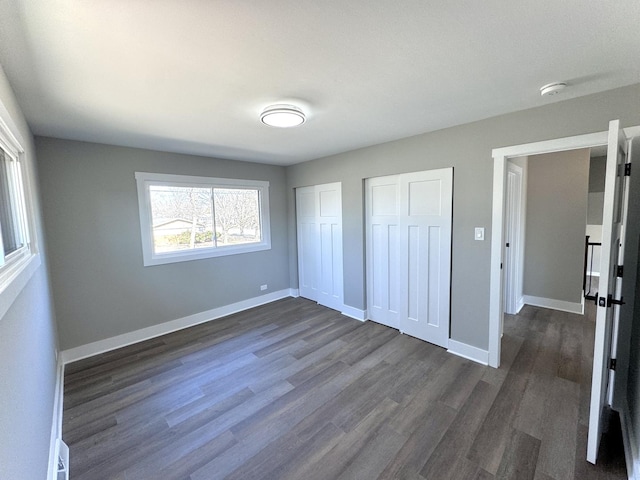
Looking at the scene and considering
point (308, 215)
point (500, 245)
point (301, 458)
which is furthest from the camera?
point (308, 215)

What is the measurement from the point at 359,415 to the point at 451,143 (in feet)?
8.99

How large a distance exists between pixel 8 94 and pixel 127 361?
2.61m

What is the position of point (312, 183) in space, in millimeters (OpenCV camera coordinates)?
(-125, -945, 4461)

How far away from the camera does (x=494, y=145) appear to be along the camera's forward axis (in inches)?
101

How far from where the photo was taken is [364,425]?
1.99 meters

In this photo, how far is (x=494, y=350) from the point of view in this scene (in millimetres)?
2670

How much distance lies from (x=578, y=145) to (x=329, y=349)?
2.97m

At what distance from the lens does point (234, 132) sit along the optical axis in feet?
9.33

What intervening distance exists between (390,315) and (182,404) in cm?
259

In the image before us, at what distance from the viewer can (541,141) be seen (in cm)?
229

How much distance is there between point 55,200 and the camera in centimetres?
285

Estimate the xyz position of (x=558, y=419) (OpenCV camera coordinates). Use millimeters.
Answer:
(1772, 1334, 1981)

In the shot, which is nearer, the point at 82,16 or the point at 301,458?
the point at 82,16

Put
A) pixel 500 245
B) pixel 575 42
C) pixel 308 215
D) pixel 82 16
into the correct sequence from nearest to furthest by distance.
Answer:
pixel 82 16 → pixel 575 42 → pixel 500 245 → pixel 308 215

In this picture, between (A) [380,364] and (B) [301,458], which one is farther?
(A) [380,364]

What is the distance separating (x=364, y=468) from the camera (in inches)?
65.5

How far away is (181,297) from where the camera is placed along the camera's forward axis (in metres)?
3.75

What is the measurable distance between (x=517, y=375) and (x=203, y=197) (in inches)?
170

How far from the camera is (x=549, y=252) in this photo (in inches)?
158

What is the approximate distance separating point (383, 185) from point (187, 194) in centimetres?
276

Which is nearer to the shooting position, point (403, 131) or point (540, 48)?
point (540, 48)

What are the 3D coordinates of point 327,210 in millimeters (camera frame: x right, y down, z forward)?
(122, -481, 4348)
